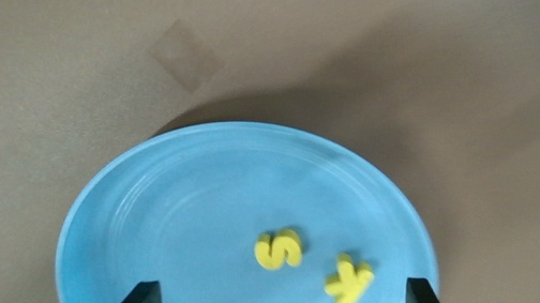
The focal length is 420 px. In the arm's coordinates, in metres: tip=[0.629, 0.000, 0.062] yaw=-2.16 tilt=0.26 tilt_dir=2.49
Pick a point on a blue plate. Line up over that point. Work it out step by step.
Blue plate: pixel (179, 200)
Spot straight below the gripper: (294, 211)
Gap right in the picture ~ -0.060 m
Gap up in the picture ~ 0.008 m
Picture right, in the arm's axes = (cos(yaw), sin(yaw)) = (cos(-2.16), sin(-2.16)) = (-0.556, -0.831)
Picture up, in the arm's axes = (-sin(yaw), cos(yaw)) = (0.831, -0.556)
Move = gap right * picture right + gap up * picture up = -0.060 * (-0.556, -0.831) + 0.008 * (0.831, -0.556) = (0.040, 0.045) m
Target = tip + move = (0.629, 0.000) + (0.040, 0.045) = (0.669, 0.045) m
Length of the move = sqrt(0.040**2 + 0.045**2) = 0.060 m
Already lined up (within 0.02 m)? 0.060 >= 0.02, so no
